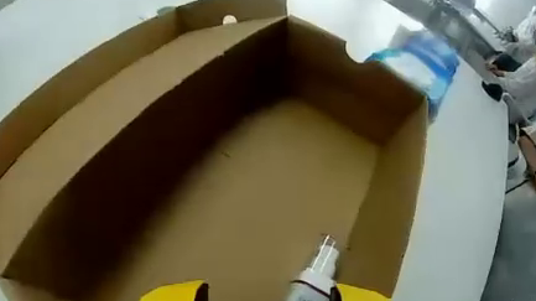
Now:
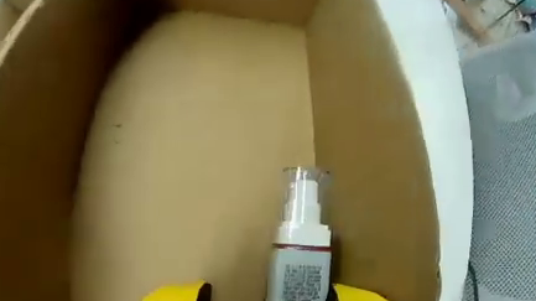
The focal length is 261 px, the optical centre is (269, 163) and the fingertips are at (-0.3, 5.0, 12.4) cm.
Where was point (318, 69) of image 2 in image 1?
[377, 180]
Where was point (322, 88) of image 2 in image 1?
[376, 196]
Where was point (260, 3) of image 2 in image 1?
[355, 117]
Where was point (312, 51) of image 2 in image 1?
[378, 165]
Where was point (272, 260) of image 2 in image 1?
[295, 287]
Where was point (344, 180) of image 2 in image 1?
[358, 259]
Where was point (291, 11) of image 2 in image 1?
[375, 131]
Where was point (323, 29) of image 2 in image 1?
[392, 154]
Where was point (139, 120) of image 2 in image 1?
[241, 163]
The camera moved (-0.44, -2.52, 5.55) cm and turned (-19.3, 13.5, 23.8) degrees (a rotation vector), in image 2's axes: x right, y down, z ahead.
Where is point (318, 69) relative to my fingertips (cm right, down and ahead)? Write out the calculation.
Same point in image 1: (377, 180)
Lens distortion: too large to triangulate
Depth by eye ~ 17.0 cm
Right of the camera ~ 3.4 cm
Down from the camera ~ -6.4 cm
Offset = (right, down, depth) - fingertips = (3.4, -6.4, 17.0) - (-0.3, 5.0, 12.4) = (3.7, -11.4, 4.6) cm
Between the fingers? no
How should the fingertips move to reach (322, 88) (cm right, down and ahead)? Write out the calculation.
Same point in image 1: (376, 196)
Lens distortion: too large to triangulate
Depth by eye ~ 16.2 cm
Right of the camera ~ 3.5 cm
Down from the camera ~ -4.8 cm
Offset = (right, down, depth) - fingertips = (3.5, -4.8, 16.2) - (-0.3, 5.0, 12.4) = (3.8, -9.8, 3.8) cm
Between the fingers? no
